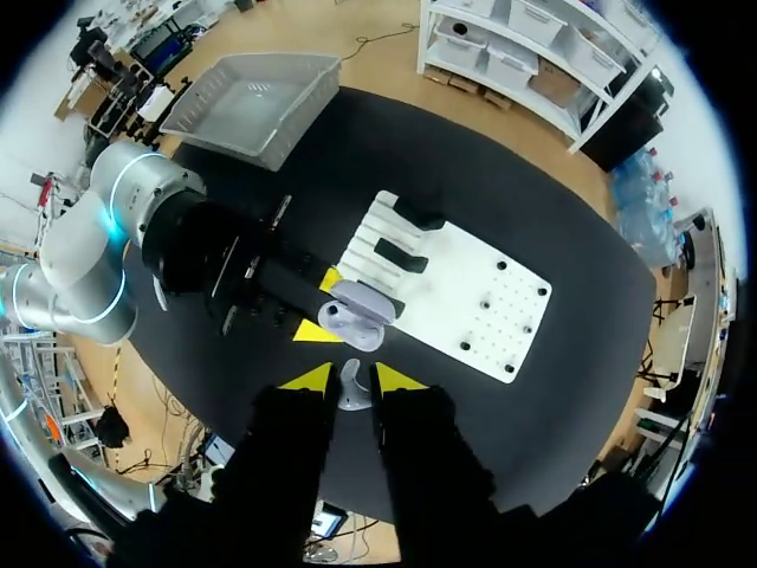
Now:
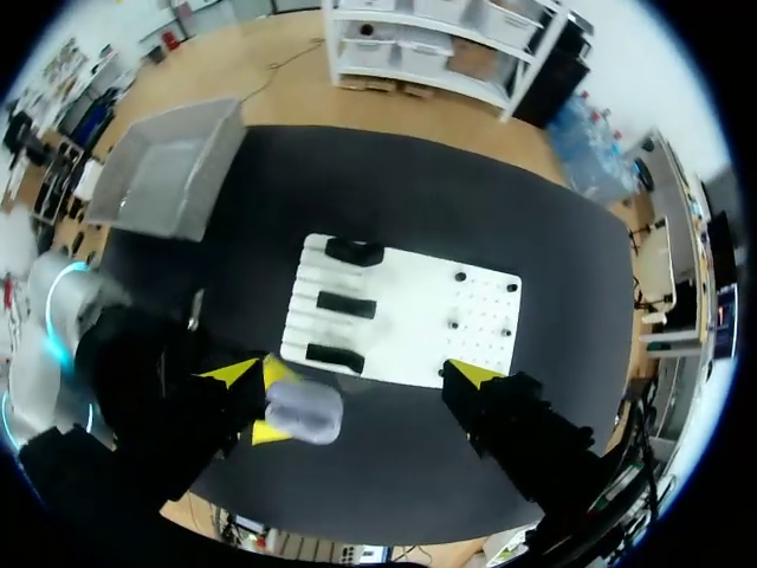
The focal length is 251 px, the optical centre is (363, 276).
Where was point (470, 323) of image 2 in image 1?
[498, 309]
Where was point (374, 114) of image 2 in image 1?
[451, 109]
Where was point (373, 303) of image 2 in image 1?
[425, 260]
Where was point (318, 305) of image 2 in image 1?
[375, 251]
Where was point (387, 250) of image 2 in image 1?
[446, 222]
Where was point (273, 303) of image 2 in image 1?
[334, 239]
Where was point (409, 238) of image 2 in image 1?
[466, 219]
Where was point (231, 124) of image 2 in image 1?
[328, 79]
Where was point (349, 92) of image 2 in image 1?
[432, 83]
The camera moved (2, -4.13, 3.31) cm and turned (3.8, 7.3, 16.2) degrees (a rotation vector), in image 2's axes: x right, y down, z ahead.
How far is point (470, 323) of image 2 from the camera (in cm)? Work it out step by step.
Same point in image 1: (498, 309)
Lens distortion: too large to triangulate
Estimated depth ≈ 28.8 cm
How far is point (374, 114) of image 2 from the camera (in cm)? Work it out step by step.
Same point in image 1: (451, 109)
Lens distortion: too large to triangulate
Estimated depth ≈ 123.3 cm
